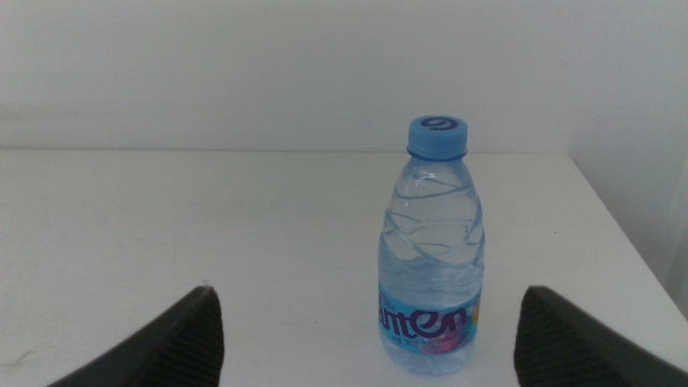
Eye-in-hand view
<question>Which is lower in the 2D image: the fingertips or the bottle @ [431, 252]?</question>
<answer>the fingertips</answer>
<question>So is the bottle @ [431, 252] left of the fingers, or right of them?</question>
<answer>right</answer>
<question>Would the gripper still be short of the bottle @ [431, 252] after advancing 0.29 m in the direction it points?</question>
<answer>no</answer>
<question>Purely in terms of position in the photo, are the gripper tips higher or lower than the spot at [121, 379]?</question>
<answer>higher</answer>
